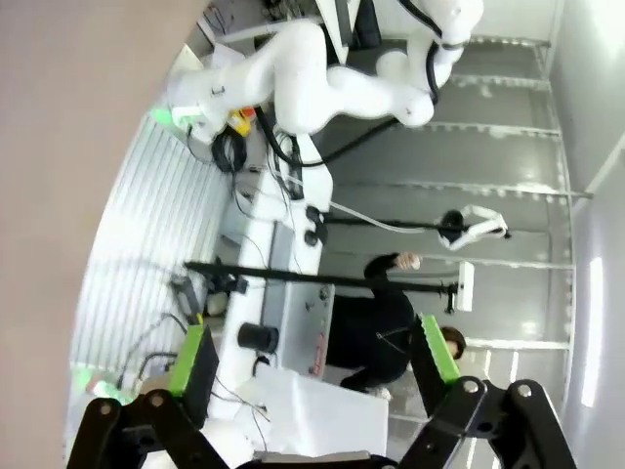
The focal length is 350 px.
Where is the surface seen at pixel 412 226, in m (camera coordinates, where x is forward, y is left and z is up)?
(1.498, -0.429, 0.060)

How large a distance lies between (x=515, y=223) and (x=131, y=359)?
273.1 centimetres

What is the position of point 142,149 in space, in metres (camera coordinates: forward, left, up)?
(0.750, 0.404, 0.212)

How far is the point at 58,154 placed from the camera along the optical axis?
0.426 m

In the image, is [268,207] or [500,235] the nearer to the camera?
[268,207]

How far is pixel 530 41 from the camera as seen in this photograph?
2.885 meters

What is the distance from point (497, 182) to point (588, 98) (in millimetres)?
1134

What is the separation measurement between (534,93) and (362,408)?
10.979 feet

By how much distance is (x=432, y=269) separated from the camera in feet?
8.685

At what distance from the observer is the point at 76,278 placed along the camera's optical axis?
1.569 feet

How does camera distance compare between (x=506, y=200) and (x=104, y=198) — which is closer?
(x=104, y=198)

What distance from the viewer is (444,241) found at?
1426 mm

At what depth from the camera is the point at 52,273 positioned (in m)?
0.432

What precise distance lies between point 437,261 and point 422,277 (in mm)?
176

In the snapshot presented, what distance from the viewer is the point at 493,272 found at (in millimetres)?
2464

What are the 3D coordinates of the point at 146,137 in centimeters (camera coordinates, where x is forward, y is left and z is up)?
(75.8, 39.8, 24.5)

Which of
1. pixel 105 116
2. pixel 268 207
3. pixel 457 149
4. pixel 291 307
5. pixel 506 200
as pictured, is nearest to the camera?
pixel 105 116

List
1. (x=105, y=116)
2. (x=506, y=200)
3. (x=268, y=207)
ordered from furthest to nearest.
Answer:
1. (x=506, y=200)
2. (x=268, y=207)
3. (x=105, y=116)

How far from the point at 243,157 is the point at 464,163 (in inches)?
90.02

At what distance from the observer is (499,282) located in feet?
7.955

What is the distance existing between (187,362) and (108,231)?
0.697 m

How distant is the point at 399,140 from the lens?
3.044m
